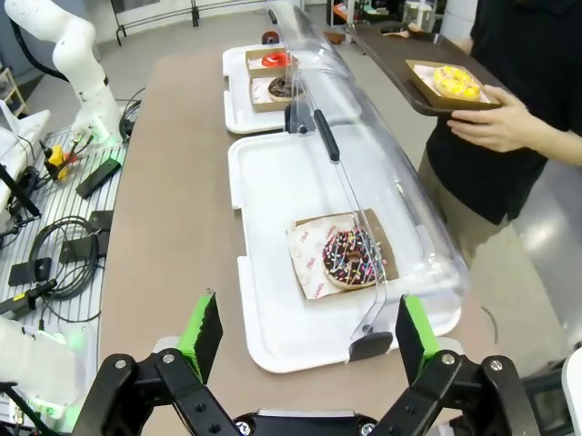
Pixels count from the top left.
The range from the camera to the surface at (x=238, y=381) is 41.0 cm.
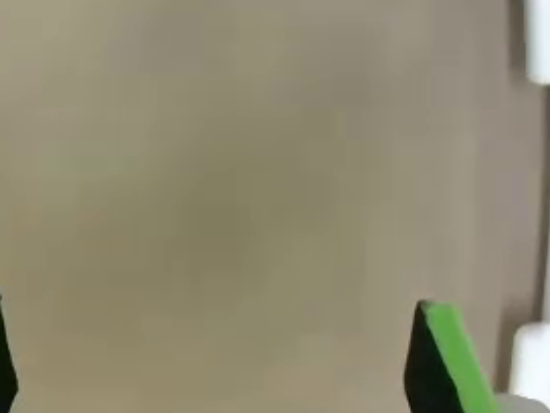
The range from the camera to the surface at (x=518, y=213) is 30.6 cm.
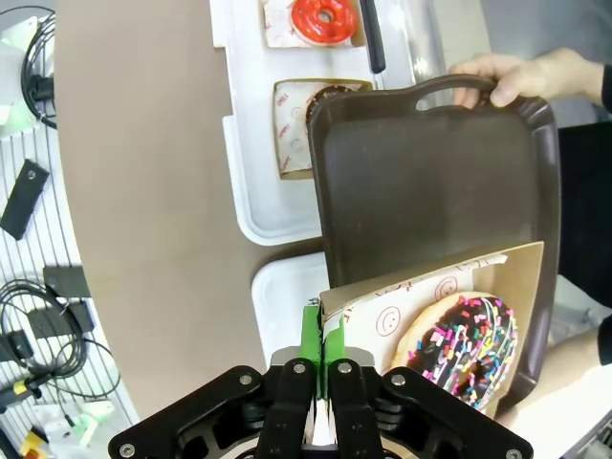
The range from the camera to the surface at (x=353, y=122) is 25.6 cm.
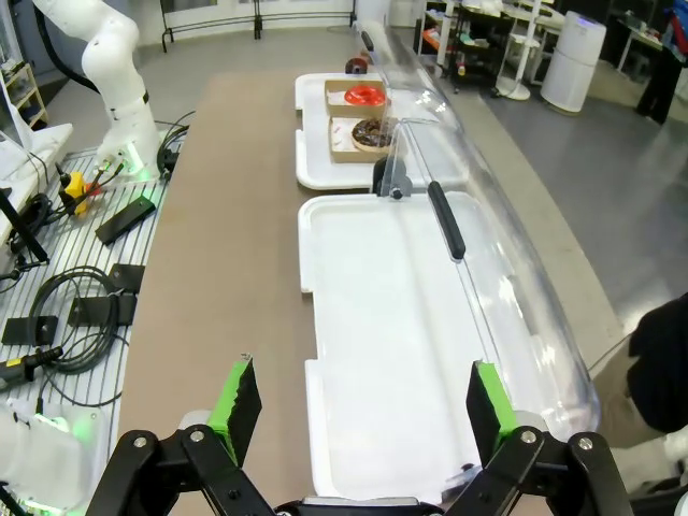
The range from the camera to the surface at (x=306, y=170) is 66.7 cm.
